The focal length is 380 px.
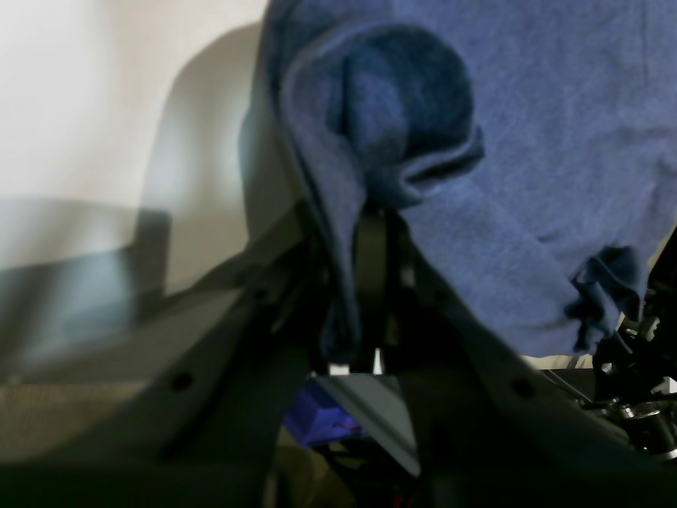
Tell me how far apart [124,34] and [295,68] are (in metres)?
0.040

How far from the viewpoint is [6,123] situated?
0.275 feet

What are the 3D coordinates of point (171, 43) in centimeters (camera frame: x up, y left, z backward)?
(5.1, 4.0, -9.6)

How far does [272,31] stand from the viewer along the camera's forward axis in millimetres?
105

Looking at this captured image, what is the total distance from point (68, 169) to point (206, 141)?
33 mm

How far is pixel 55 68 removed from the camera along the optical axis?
0.085 meters

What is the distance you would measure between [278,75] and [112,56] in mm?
39

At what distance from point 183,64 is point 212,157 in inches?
0.96

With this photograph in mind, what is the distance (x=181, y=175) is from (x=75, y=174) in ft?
0.079

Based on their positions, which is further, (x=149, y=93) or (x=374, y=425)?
(x=374, y=425)

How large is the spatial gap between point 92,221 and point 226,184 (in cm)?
3.5

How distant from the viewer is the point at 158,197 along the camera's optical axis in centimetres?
10.8

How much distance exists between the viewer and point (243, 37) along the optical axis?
0.346 feet

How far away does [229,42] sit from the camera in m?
0.104

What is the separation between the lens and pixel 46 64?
8.4 centimetres

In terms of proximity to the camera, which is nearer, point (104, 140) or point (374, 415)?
point (104, 140)

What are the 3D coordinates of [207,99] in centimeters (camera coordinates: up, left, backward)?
(4.1, 3.5, -10.5)

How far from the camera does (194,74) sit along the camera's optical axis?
101mm

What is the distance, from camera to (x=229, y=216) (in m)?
0.121

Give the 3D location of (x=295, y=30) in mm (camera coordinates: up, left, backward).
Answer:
(60, 11, -104)
